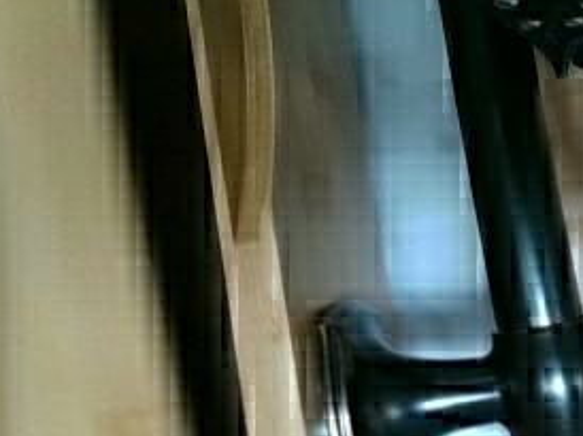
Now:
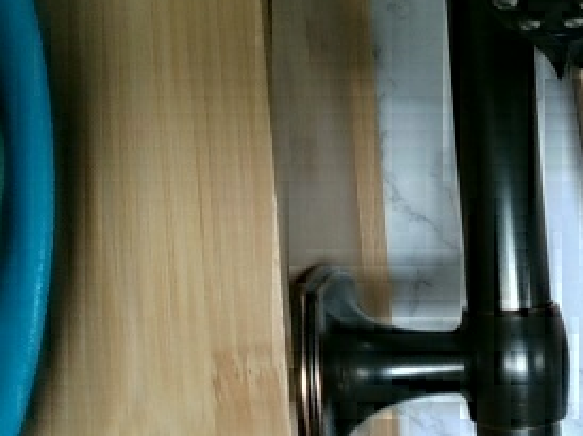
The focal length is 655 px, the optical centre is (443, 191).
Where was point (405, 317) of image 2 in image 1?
hidden
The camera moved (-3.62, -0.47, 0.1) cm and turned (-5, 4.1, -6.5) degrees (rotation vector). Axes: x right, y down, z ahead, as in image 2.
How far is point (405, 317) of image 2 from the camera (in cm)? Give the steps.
Match in image 1: hidden, so can't triangulate
Depth ≈ 23.0 cm
